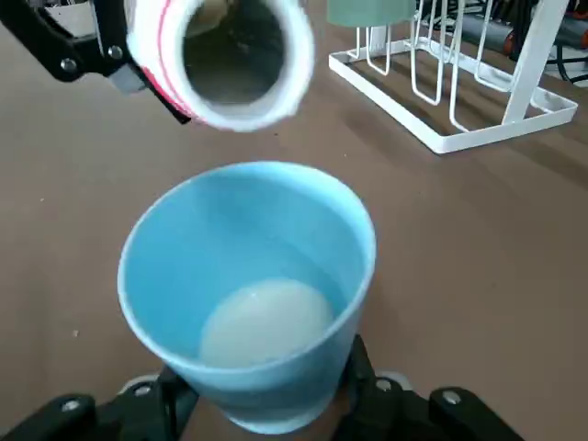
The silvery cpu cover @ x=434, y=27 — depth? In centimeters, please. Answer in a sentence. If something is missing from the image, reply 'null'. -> null
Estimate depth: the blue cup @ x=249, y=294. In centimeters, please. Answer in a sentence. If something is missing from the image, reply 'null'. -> It's roughly 15.9 cm from the lens.
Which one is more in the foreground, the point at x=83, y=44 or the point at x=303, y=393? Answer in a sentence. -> The point at x=303, y=393 is closest.
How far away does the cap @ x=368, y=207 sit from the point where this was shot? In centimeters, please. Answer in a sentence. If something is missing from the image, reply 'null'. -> null
